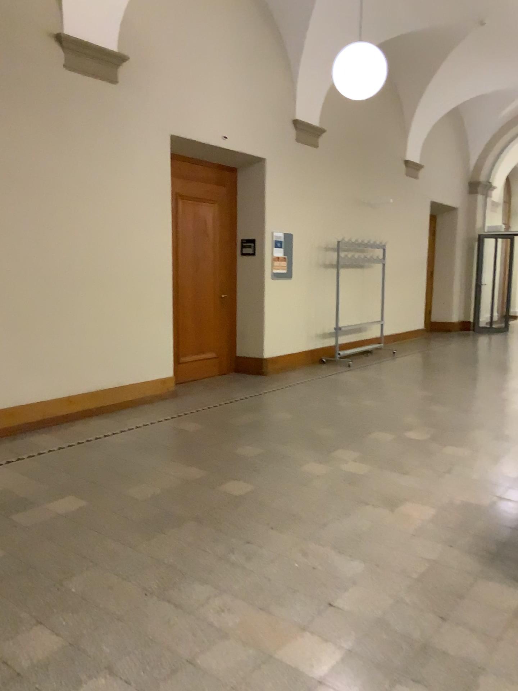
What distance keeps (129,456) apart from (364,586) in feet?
6.95

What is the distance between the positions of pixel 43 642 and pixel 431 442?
3.12 meters

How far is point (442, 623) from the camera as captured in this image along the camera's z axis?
85.4 inches

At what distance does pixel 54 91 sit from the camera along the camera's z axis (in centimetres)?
476

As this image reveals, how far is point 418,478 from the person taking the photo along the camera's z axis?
144 inches

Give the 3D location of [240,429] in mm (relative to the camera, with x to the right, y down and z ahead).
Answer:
(-147, 754, 4734)

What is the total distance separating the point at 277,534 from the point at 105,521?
2.99ft

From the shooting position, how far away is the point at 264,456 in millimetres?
4062

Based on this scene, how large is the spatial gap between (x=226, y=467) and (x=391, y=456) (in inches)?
46.3

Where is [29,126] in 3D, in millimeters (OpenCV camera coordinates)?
(-1845, -1705, 4629)

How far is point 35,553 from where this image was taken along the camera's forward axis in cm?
267

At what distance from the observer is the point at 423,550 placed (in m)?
2.73

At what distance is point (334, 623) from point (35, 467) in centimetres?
243

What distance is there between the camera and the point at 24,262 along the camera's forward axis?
4.70 meters

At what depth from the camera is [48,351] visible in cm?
489

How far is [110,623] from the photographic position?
7.07 ft

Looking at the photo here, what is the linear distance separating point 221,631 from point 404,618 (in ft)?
2.31

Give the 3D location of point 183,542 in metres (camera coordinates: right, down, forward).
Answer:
(-0.36, 1.00, 2.79)
